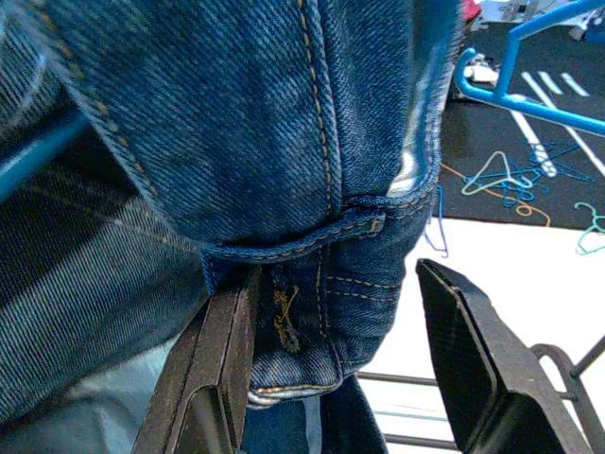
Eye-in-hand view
Between the point at column 351, row 284 and the point at column 189, row 422, how far is it? [cm] Roughly is fine.
=> 6 centimeters
Out of the point at column 139, row 268 and the point at column 435, row 98, which is closer in?
=> the point at column 435, row 98
The point at column 351, row 284 and the point at column 155, row 28: which one is nearer to the camera?
=> the point at column 155, row 28
Tell me the distance from the viewpoint to the point at column 247, row 138. [cm] Roughly is fine.
=> 7 centimeters
What depth would a depth sensor at the camera report for the point at column 189, row 422? [cm] Roughly is fine.
=> 7 centimeters
Now find how far the point at column 435, row 98 is from the point at column 155, row 28. [cm] Roughly is fine.
=> 6 centimeters
What distance separates the point at column 527, row 369 from the camera? [cm] Roughly is fine.
=> 7 centimeters
how far the point at column 139, row 268 from the point at column 527, row 369
[cm] Roughly is fine.
=> 12 centimeters
